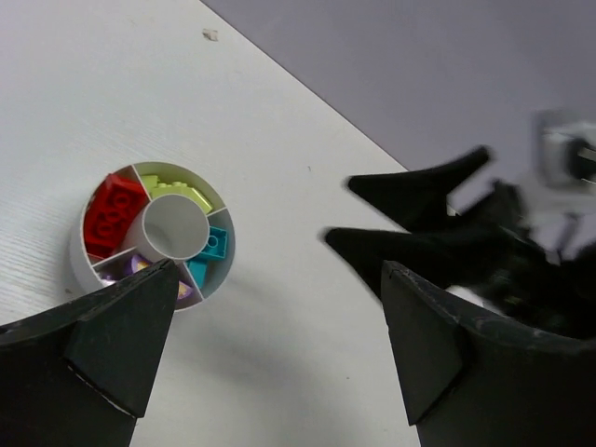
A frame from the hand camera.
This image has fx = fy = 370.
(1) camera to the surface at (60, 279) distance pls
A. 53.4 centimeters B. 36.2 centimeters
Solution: B. 36.2 centimeters
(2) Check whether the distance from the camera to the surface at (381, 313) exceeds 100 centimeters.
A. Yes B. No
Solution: B. No
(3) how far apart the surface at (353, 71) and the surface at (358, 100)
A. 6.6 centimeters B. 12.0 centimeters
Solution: A. 6.6 centimeters
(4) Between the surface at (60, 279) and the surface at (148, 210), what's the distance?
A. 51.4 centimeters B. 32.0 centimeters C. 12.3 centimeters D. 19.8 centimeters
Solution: C. 12.3 centimeters
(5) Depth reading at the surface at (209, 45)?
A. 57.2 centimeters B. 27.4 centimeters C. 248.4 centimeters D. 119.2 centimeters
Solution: A. 57.2 centimeters
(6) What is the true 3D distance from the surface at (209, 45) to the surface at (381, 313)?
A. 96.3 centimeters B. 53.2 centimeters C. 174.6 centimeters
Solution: B. 53.2 centimeters
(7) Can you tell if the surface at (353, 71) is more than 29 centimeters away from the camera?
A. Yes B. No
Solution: A. Yes
